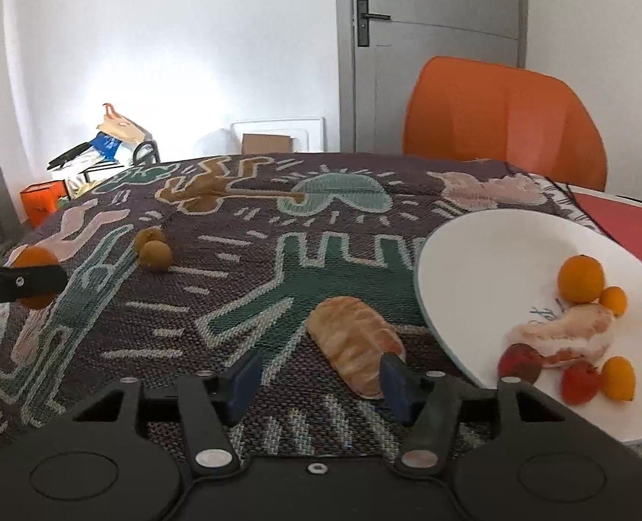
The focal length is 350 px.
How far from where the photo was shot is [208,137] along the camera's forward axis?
1506mm

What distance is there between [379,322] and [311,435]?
2.67 inches

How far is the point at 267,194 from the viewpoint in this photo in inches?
14.68

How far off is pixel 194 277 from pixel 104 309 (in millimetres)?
77

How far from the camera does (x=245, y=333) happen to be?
209mm

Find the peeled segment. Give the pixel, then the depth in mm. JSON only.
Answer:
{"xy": [352, 342], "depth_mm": 175}

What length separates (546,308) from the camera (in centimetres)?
20.8

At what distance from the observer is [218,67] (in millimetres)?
1483

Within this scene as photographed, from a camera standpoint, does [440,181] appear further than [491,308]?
Yes

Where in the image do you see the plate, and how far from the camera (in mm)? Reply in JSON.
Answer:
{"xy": [472, 264], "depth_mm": 226}

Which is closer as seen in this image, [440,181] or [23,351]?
[23,351]

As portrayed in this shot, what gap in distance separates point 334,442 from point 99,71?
219.0 cm

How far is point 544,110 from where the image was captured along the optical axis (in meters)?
0.603

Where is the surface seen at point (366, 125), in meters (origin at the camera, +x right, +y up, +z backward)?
(0.217, 0.644, -1.577)

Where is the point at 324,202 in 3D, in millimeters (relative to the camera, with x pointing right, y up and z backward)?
(3, 59, -350)

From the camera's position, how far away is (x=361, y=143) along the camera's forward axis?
5.342 feet

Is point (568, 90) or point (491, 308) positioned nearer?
point (491, 308)

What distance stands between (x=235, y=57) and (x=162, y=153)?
0.684m

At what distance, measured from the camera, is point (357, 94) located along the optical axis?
58.89 inches
